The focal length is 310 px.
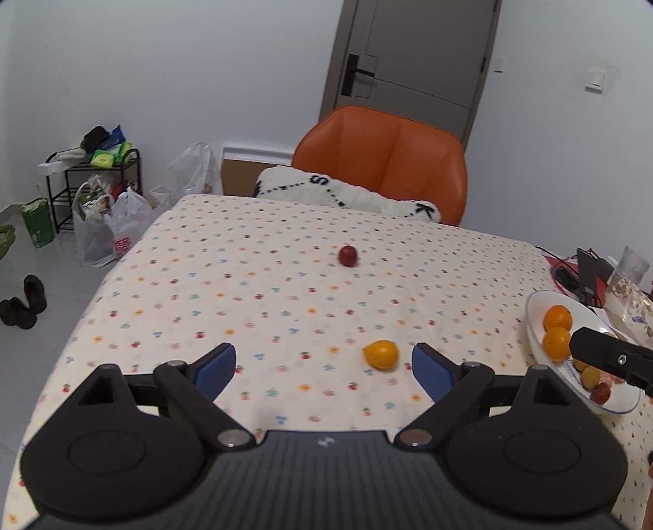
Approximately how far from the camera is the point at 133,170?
4.798 feet

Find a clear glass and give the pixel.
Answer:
[630, 264]

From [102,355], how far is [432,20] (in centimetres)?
186.8

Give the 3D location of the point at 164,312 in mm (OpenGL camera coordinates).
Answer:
(-143, -41, -246)

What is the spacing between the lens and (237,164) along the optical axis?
151.7cm

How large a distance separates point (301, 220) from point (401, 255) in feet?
0.497

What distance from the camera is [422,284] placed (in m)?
0.362

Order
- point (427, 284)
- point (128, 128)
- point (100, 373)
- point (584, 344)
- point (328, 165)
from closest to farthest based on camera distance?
point (100, 373), point (584, 344), point (427, 284), point (328, 165), point (128, 128)

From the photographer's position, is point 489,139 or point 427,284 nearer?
point 427,284

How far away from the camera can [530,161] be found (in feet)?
3.641

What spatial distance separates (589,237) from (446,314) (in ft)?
3.089

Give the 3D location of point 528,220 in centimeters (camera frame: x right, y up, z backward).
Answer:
(87.1, 19.9, -113.0)

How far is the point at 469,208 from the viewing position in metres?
1.582

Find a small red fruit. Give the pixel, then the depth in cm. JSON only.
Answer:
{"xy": [348, 255], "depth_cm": 36.0}

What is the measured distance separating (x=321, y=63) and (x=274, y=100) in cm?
31.2

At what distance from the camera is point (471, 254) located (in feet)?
1.537

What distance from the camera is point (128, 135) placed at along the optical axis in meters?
1.391

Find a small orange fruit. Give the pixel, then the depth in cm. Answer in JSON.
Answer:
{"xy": [381, 354], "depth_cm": 23.6}

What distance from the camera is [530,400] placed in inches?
2.66

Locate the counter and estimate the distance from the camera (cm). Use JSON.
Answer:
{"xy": [253, 287], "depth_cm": 30.2}

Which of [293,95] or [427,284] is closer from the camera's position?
[427,284]
